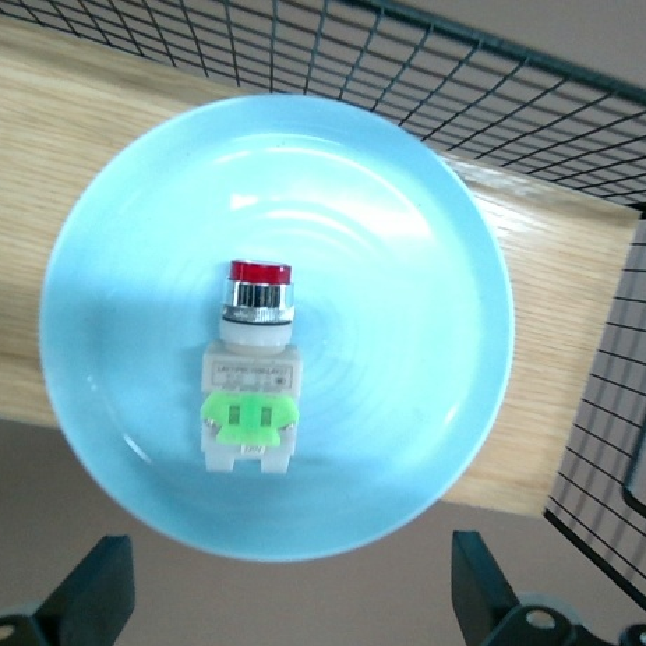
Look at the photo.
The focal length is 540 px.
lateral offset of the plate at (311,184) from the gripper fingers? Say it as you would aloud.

Three millimetres to the right.

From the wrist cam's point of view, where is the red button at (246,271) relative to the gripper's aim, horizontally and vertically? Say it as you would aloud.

Twenty-one millimetres to the left / eighty-five millimetres up.

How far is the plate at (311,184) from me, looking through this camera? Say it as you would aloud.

Two hundred twenty-four millimetres.

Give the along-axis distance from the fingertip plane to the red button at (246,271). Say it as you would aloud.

Forty-nine millimetres.

